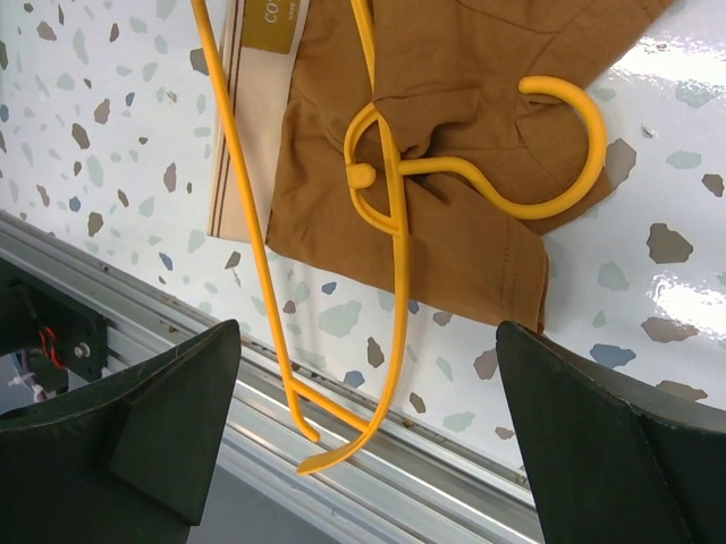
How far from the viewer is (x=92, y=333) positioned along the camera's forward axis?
38.1 centimetres

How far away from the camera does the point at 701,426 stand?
63 mm

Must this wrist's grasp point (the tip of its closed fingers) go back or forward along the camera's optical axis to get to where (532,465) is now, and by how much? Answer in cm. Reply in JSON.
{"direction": "back", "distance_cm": 3.1}

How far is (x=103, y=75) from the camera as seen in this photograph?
1.001ft

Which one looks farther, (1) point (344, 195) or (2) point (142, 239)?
(2) point (142, 239)

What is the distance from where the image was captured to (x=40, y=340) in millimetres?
412

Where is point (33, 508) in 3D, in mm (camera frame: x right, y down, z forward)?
(-47, 32, 61)

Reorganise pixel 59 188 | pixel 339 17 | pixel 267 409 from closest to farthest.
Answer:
pixel 339 17
pixel 267 409
pixel 59 188

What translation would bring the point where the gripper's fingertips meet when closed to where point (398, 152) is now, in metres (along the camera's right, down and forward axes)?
(0.014, -0.076, 0.055)

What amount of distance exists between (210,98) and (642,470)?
0.284 meters

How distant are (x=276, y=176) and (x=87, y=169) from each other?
186 mm

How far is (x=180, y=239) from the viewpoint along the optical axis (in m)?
0.316

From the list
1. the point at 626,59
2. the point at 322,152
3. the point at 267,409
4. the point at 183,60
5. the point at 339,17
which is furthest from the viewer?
the point at 267,409

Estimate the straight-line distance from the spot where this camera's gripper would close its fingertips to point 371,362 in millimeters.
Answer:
128

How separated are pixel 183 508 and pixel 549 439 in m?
0.089

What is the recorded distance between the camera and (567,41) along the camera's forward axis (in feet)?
0.566

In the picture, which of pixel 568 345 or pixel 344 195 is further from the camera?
pixel 344 195

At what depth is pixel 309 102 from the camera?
8.92 inches

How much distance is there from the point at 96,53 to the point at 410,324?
281mm

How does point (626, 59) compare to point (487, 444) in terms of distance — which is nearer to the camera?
point (626, 59)

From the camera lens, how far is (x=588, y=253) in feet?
0.667

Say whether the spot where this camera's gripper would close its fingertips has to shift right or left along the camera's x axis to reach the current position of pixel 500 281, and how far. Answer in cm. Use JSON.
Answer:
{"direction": "right", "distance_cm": 5.7}

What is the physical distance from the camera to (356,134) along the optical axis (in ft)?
0.675

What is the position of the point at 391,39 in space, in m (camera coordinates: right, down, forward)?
(0.008, -0.096, 0.178)

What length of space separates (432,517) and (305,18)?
29.3 cm

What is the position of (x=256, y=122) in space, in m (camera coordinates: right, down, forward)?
(-0.063, -0.085, 0.242)

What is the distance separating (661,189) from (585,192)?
3.1cm
